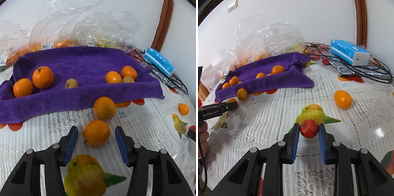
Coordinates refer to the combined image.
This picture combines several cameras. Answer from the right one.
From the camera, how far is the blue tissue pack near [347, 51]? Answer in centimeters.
26 centimeters
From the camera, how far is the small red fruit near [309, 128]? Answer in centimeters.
11 centimeters
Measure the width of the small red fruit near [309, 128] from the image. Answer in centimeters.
2 centimeters
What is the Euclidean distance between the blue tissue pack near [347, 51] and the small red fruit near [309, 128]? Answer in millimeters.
290 millimeters
